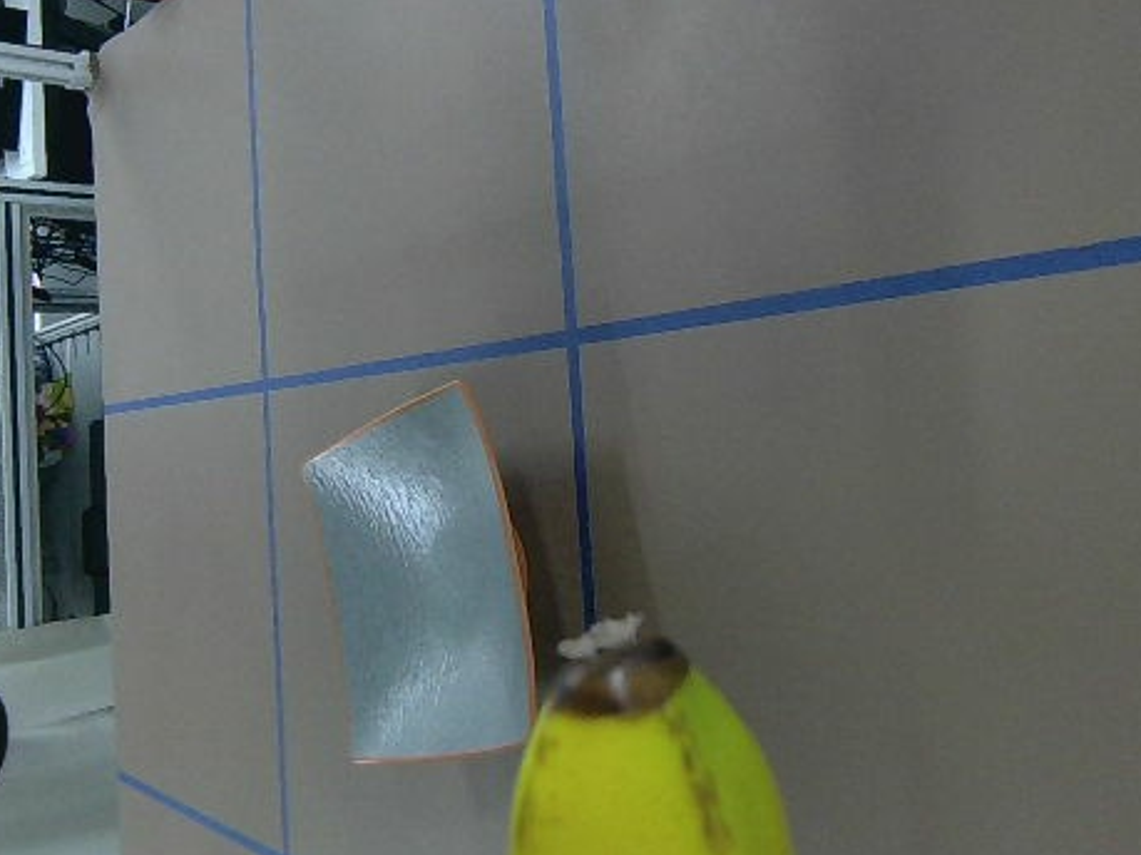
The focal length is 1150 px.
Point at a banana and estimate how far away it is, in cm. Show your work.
Location: (652, 838)
Edge pixels: (515, 791), (776, 791)
Span in the image = 776 - 515 = 261 px
Actual span: about 3.2 cm
Depth = focal length * actual span / span in the image = 1150 * 3.2 / 261 = 14.1 cm
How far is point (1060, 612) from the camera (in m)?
0.46
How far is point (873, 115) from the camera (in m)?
0.52
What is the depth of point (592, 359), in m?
0.67
